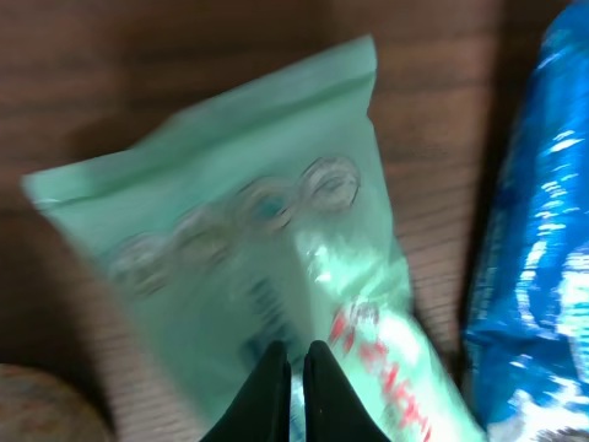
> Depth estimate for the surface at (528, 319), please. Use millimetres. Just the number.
116
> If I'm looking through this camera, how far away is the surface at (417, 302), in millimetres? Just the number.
134
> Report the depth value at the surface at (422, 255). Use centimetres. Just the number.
13.1
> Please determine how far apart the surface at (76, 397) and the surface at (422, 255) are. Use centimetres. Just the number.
11.7
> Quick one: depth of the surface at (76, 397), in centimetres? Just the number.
12.1
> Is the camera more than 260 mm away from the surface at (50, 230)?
Nope.
